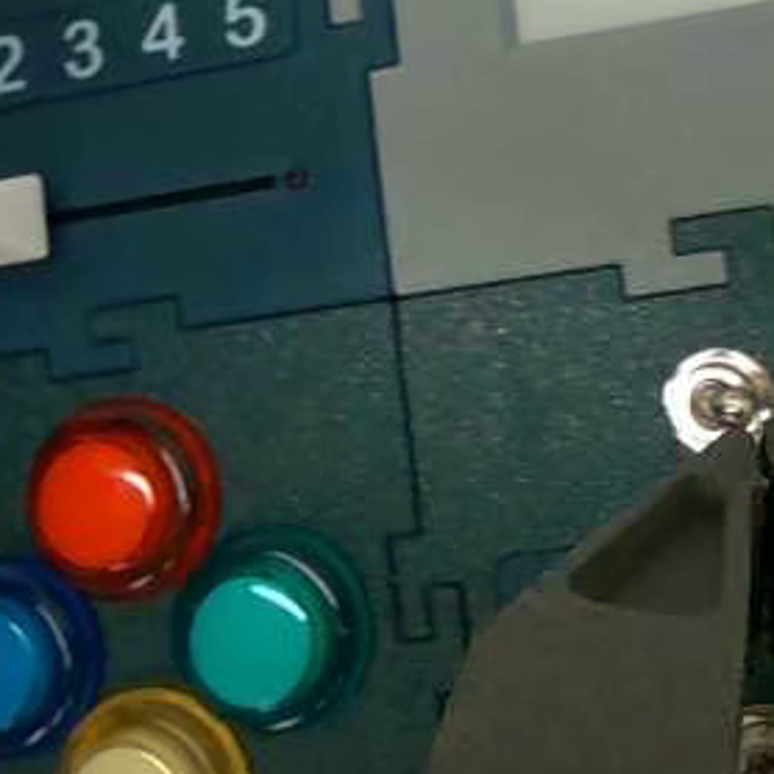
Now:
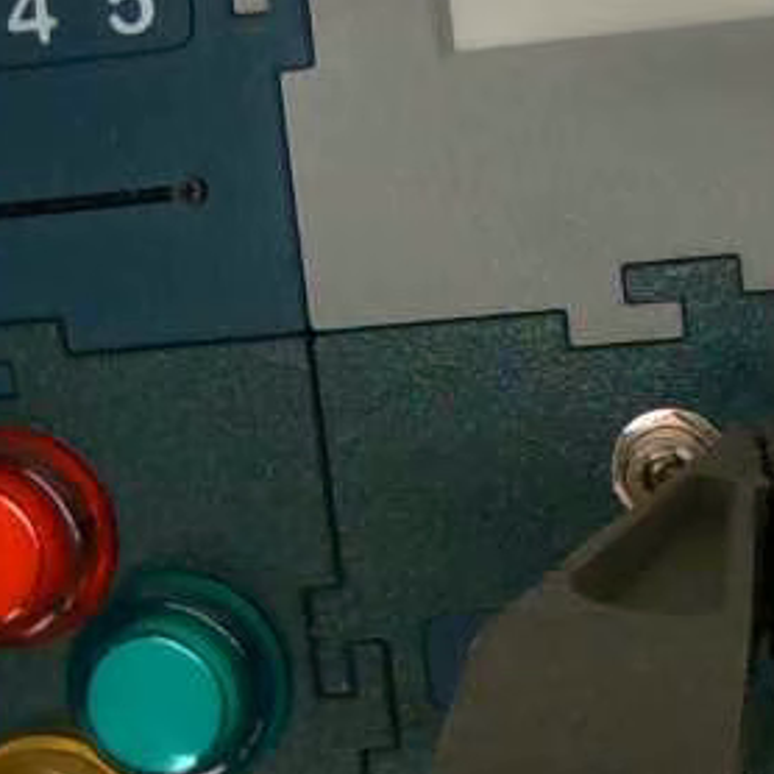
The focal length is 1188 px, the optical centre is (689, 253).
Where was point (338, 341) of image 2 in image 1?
[418, 303]
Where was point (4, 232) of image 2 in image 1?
[132, 224]
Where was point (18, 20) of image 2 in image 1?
[151, 41]
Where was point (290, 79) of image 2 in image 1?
[378, 77]
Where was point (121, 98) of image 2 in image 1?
[234, 101]
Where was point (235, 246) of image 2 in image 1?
[330, 224]
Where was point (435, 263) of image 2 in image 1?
[504, 228]
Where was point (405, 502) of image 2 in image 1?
[478, 450]
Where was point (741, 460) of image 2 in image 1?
on the gripper
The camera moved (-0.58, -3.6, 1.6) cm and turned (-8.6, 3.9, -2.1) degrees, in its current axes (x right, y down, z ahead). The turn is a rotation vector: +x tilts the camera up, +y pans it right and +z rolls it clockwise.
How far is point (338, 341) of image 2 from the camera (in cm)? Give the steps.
Match in image 1: (418, 303)
Lens distortion: small
Corrected for the turn = (418, 303) rotated by (8.6, -3.9, 2.1) degrees = (331, 112)
Disparity in y = 112 - 341 = -229 px
Pixels from centre = 112 - 253 = -141 px
Depth = (focal length * move down - pixels from centre * move ahead) / disparity = (1188 * (-3.6) - (-141) * 1.6) / (-229) = (-4276.8 - (-225.6)) / (-229) = -4051.2 / (-229) = 17.7 cm
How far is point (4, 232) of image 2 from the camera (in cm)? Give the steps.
Match in image 1: (132, 224)
Lens distortion: small
Corrected for the turn = (132, 224) rotated by (8.6, -3.9, 2.1) degrees = (24, 16)
Disparity in y = 16 - 232 = -216 px
Pixels from centre = 16 - 253 = -237 px
Depth = (focal length * move down - pixels from centre * move ahead) / disparity = (1188 * (-3.6) - (-237) * 1.6) / (-216) = (-4276.8 - (-379.2)) / (-216) = -3897.6 / (-216) = 18.0 cm
